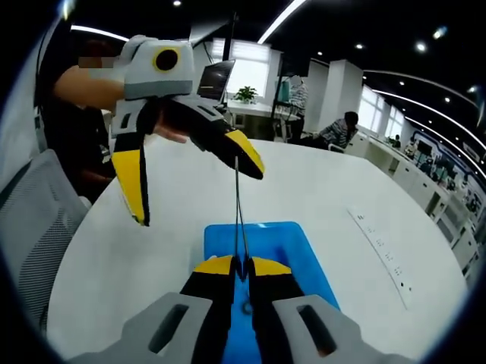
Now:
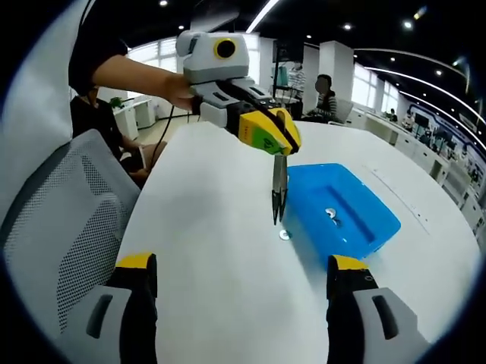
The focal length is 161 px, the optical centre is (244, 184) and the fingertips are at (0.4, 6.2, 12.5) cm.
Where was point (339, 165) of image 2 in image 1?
[296, 224]
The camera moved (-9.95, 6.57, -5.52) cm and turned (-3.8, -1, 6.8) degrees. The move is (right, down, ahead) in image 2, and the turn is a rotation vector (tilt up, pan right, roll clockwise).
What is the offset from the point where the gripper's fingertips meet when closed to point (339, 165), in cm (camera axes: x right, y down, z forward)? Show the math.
In image 1: (296, 224)
Lens distortion: too large to triangulate
Depth by eye ~ 25.7 cm
Right of the camera ~ 17.6 cm
Down from the camera ~ -3.6 cm
Offset = (right, down, depth) - fingertips = (17.6, -3.6, 25.7) - (0.4, 6.2, 12.5) = (17.2, -9.8, 13.2) cm
Between the fingers? no
